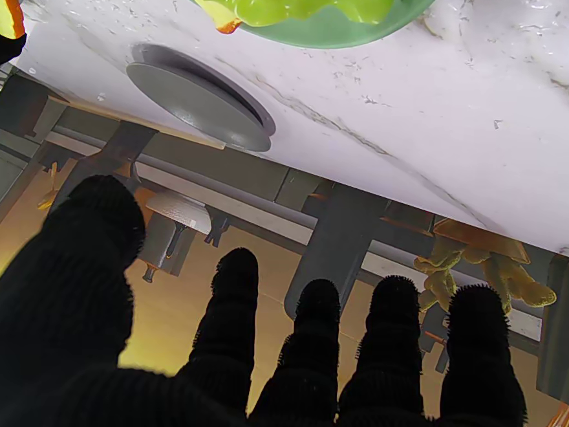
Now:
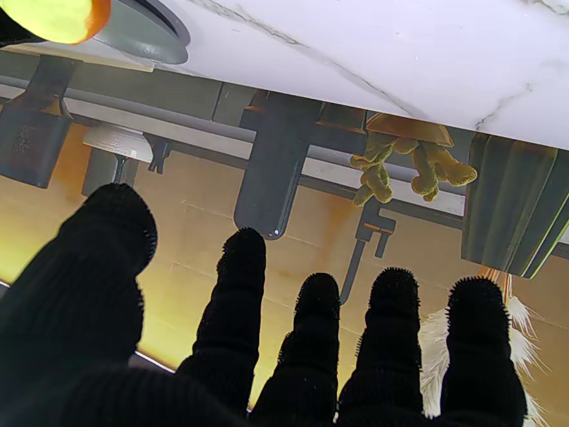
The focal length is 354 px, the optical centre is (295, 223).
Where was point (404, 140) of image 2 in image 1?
[474, 249]
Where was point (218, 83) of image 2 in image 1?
[285, 168]
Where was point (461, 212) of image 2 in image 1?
[537, 336]
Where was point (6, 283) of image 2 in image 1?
hidden
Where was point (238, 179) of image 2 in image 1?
[294, 264]
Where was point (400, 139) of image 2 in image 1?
[470, 247]
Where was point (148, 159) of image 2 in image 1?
[206, 231]
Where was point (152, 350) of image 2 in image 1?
out of view
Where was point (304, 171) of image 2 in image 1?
[364, 265]
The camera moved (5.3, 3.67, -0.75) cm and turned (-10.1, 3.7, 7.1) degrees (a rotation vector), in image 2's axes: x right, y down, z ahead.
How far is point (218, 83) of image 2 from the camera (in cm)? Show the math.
In image 1: (285, 168)
Lens distortion: small
Corrected for the turn = (285, 168) rotated by (10.1, -3.7, -7.1) degrees = (250, 105)
Shift in x = 250 - 218 = 32 px
Pixels from centre = 250 - 295 = -45 px
Depth = (focal length × move right - pixels from centre × move ahead) / shift = (354 × 5.3 - (-45) × (-0.75)) / 32 = (1876.2 - 33.75) / 32 = 1842.45 / 32 = 57.6 cm
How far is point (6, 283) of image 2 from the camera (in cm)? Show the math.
In image 1: hidden, so can't triangulate
Depth ≈ 69.6 cm
